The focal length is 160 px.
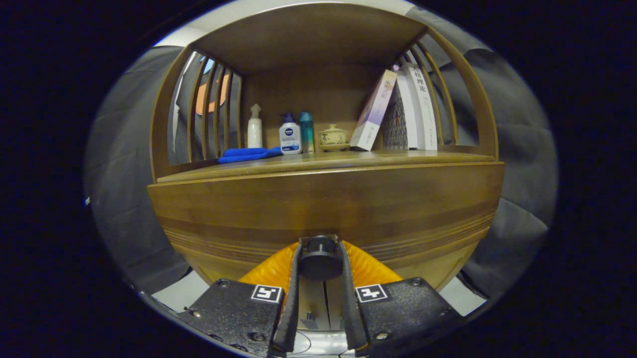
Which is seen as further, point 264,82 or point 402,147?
point 264,82

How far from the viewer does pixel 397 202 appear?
131 millimetres

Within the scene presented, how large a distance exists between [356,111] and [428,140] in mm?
257

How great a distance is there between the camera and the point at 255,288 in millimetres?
63

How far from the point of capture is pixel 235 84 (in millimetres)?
384

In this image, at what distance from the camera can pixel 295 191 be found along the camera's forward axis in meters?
0.128

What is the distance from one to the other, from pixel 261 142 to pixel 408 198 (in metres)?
0.437

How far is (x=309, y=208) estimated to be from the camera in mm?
133

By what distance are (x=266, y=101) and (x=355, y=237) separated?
0.526 meters

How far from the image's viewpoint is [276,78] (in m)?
0.418

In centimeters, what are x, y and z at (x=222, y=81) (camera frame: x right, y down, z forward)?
(-28.7, -34.2, 30.1)

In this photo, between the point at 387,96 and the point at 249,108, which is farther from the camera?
the point at 249,108

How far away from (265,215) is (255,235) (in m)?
0.031

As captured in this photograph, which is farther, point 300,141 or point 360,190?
point 300,141

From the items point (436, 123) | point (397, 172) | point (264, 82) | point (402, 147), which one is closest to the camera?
point (397, 172)

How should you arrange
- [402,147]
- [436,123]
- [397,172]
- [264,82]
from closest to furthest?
[397,172] → [436,123] → [402,147] → [264,82]

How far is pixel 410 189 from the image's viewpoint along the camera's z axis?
0.127m

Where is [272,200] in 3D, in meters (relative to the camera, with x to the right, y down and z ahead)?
(-0.041, 0.014, 0.131)

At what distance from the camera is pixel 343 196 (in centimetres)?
12.9

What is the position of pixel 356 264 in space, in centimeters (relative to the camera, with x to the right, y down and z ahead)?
(2.4, 6.4, 10.2)

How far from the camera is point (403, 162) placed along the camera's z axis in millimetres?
124

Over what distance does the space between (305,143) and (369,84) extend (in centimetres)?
31.7

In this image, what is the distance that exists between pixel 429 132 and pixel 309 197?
12.68 inches
